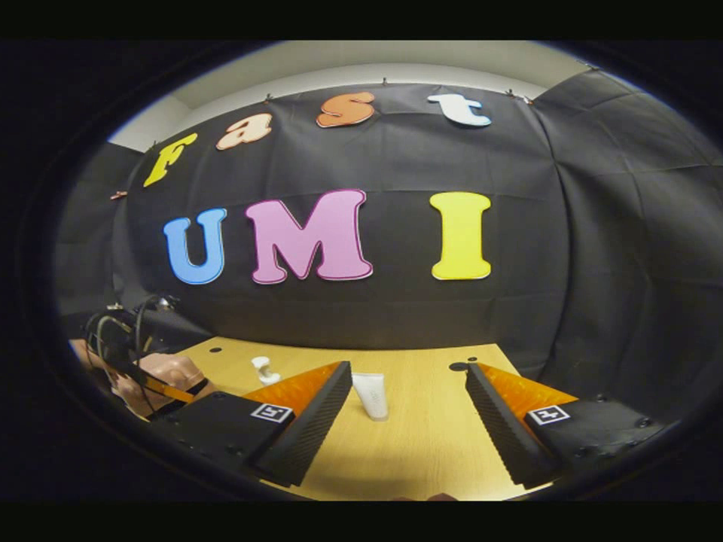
Need depth of the spot at <316, 361> from the camera. I need it in cm. Just the number. -> 63.8
From this vantage point, how far off is the spot at <434, 175>? I need it in cm. Just the number. -> 55.4
What's the distance to the tube at <373, 394> from the camera position? I need it in cm. Just the number. -> 34.0
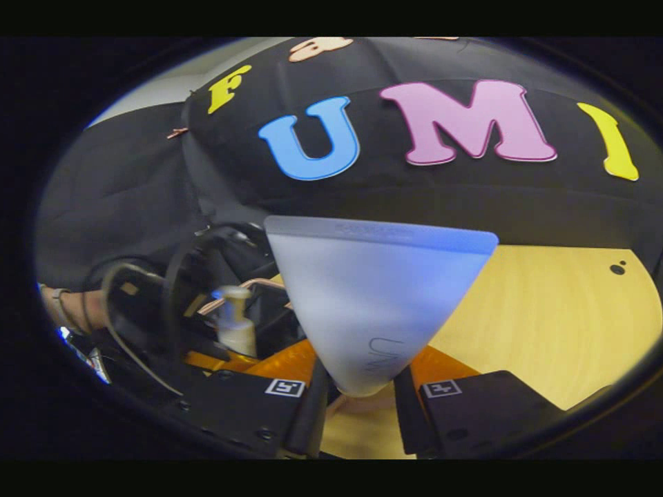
Need depth of the spot at <472, 324> from the camera. I need it in cm. Just the number. -> 26.9
From this vantage point, how far off is the white tube at <378, 297>? I need it in cm. Just the number. -> 5.8
What's the distance to the spot at <205, 154> from the camera position? I need it in cm. Just the number. -> 59.6
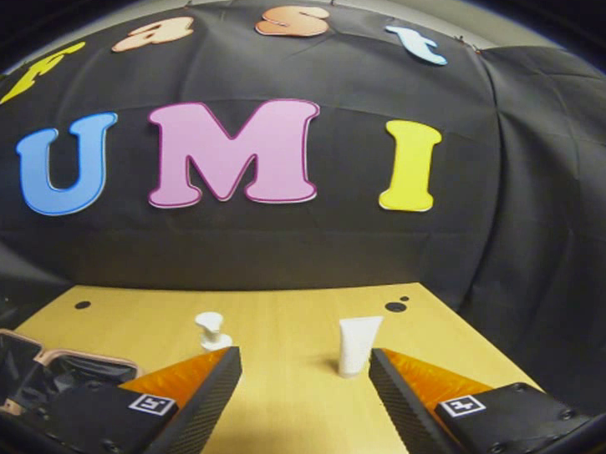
Need depth of the spot at <177, 259> from the camera. I need it in cm. Just the number. -> 58.4
From this vantage point, how far off is the spot at <320, 123>? I need it in cm. Just the number. -> 53.3
What's the distance to the pump bottle at <359, 345> from the camera position? I need it in cm. Just the number. -> 32.6
